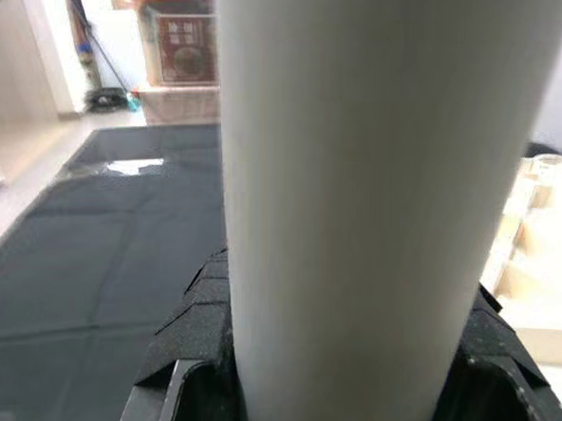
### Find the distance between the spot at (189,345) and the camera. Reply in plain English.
Depth: 6.2 centimetres.

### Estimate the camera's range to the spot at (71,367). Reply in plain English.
Around 30.6 centimetres.

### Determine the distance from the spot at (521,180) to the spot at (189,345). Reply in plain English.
Just about 55.4 centimetres.

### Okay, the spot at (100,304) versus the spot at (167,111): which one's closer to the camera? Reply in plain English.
Pretty sure it's the spot at (100,304).

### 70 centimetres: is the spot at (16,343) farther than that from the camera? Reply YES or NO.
NO.

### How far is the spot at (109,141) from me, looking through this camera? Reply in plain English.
Its depth is about 73.3 centimetres.

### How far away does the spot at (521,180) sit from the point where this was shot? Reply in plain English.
Close to 50.1 centimetres.

